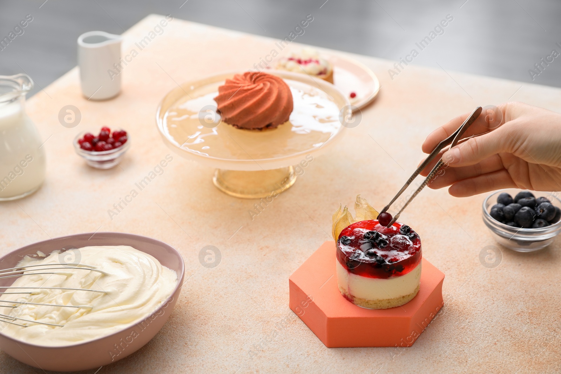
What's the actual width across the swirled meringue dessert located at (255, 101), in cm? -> 8.8
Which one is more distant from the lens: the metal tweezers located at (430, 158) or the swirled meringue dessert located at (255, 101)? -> swirled meringue dessert
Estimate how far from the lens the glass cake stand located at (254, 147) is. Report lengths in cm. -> 86.2
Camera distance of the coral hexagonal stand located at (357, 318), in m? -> 0.701
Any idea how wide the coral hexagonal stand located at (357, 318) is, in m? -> 0.132
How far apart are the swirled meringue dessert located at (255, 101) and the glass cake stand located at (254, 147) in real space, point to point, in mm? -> 51
